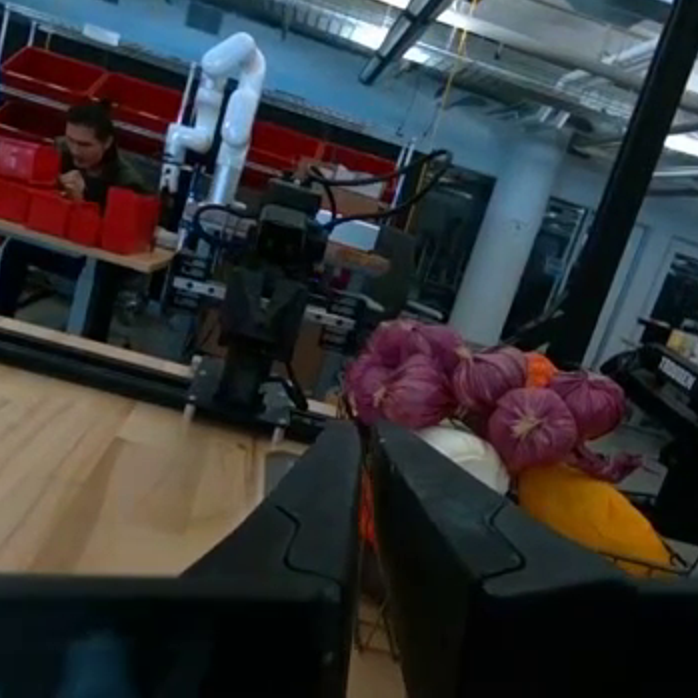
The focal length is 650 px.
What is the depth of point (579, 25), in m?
4.54
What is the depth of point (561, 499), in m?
0.42
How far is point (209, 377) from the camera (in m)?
0.82
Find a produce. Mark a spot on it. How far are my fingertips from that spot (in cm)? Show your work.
Where the fingertips would meet: pixel (374, 457), depth ≈ 11.0 cm
Produce: pixel (531, 425), depth ≈ 37.7 cm
Forward = object depth − fingertip depth = 37.7 − 11.0 = 26.7 cm
Right of the fingertips ≈ 11.6 cm
Down from the fingertips ≈ 2.8 cm
Distance = √(forward² + right² + down²) = √(26.7² + 11.6² + 2.8²) = 29.2 cm
